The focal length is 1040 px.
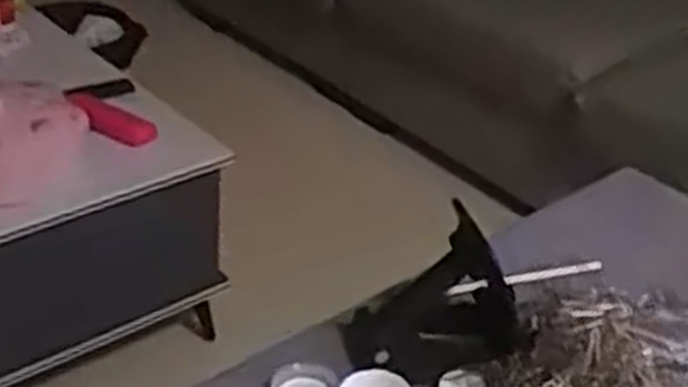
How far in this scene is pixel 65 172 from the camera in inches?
55.88

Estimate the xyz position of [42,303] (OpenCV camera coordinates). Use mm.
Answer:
(-400, 146, 1373)

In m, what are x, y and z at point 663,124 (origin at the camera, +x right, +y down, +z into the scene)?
(0.579, -0.124, 1.905)

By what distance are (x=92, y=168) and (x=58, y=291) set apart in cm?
18.1

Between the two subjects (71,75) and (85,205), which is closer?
(85,205)

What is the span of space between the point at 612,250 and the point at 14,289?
0.84m

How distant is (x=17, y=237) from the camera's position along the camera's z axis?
1.33 m

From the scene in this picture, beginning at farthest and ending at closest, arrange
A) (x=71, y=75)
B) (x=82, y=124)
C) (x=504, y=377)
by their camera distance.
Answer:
(x=71, y=75)
(x=82, y=124)
(x=504, y=377)

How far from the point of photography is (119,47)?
199.3 cm

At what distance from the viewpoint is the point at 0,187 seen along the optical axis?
1382 millimetres

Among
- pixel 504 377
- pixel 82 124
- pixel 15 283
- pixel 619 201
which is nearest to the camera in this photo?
pixel 504 377

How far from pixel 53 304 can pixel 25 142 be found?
22.0cm

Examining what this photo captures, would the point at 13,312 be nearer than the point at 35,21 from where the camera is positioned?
Yes

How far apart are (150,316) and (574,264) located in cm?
93.9

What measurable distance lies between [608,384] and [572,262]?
0.672 ft

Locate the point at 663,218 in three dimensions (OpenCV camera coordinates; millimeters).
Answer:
(246, 20, 804)

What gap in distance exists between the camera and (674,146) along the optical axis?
188.1 cm

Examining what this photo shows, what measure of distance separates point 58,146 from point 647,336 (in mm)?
1003

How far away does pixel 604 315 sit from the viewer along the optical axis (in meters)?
0.64

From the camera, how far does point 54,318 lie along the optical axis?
55.15 inches

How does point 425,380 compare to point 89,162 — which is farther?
point 89,162

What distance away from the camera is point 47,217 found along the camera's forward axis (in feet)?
4.52

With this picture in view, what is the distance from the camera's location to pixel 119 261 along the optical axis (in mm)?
1391
